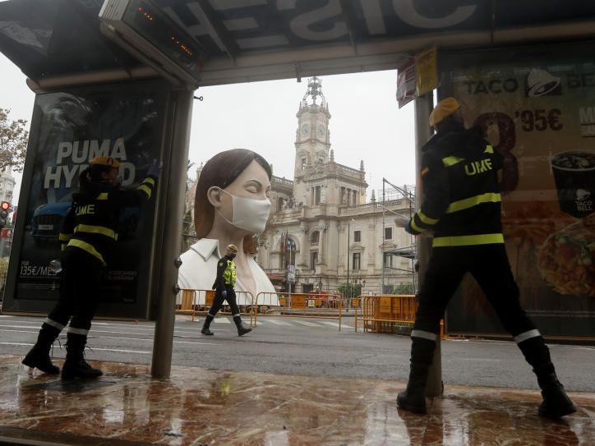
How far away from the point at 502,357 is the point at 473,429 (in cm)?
543

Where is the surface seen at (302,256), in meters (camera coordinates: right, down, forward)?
(0.71, 4.52, 63.84)

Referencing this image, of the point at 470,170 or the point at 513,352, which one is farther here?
the point at 513,352

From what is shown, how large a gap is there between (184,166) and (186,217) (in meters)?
33.5

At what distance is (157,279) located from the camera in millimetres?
4174

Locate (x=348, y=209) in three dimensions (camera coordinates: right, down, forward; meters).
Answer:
(6.62, -1.82, 62.47)

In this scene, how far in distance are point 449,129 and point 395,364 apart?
364cm

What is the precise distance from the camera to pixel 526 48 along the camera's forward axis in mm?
3572

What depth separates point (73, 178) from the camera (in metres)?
4.59

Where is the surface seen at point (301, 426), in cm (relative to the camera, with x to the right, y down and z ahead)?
(2, 100, 235)

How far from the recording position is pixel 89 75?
4.55 meters

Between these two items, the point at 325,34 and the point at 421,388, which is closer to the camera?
the point at 421,388

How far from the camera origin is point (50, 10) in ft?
12.8

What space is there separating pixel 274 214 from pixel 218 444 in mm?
65107

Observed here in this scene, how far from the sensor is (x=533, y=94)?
3579mm

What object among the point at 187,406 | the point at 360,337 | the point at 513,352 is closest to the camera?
the point at 187,406

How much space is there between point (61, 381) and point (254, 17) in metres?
3.12

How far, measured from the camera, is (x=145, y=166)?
14.2 feet

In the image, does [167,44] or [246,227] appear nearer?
[167,44]

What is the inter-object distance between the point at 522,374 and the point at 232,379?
11.7 feet

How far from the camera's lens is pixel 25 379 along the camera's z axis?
3559 mm

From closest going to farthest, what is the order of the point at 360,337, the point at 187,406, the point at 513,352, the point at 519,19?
the point at 187,406 < the point at 519,19 < the point at 513,352 < the point at 360,337

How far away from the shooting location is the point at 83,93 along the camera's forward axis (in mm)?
4620
